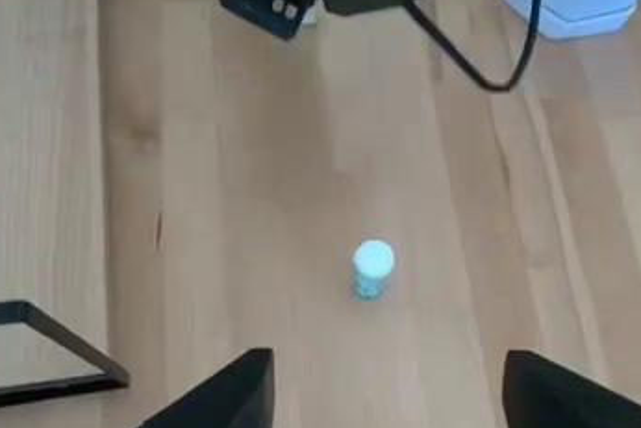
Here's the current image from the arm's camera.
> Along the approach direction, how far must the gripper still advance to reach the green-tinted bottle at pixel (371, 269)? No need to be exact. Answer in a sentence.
Only counting the approach direction, the green-tinted bottle at pixel (371, 269) is forward of the fingertip plane by 29 centimetres.
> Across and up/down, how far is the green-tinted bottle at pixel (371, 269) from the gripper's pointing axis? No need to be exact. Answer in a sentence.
The in-plane displacement from the gripper axis to the green-tinted bottle at pixel (371, 269) amounts to 2 centimetres right and 8 centimetres down.
